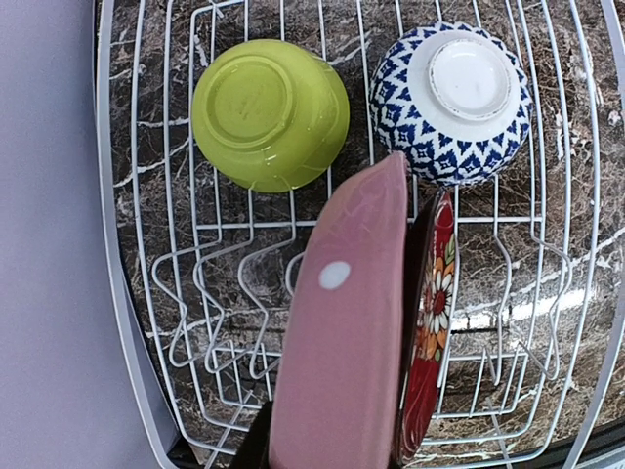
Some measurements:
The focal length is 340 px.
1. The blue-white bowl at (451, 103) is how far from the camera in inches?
6.2
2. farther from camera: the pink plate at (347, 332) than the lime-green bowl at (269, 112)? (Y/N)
N.
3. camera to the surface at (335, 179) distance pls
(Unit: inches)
10.1
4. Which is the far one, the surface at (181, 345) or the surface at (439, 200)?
surface at (181, 345)
